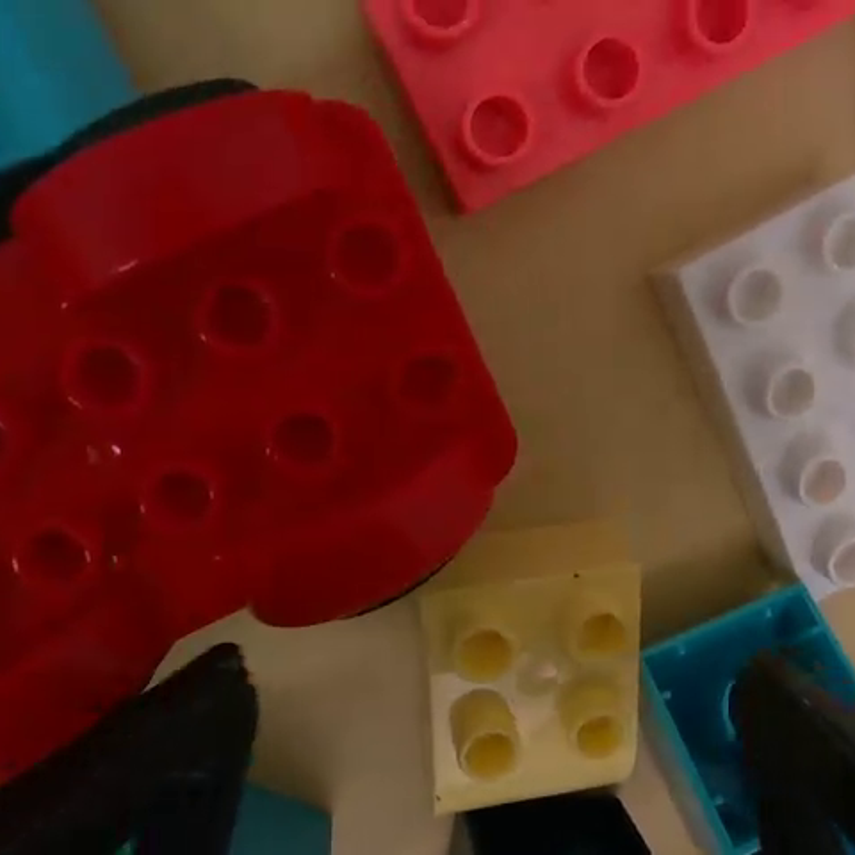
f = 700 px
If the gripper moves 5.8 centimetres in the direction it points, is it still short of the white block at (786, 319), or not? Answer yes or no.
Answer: No
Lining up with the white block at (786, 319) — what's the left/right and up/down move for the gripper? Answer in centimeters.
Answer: Right: 4.7 centimetres, up: 4.1 centimetres
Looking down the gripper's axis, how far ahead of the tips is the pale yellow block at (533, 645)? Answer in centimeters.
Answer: 0.7 centimetres
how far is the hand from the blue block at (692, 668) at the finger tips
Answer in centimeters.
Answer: 4.2 centimetres
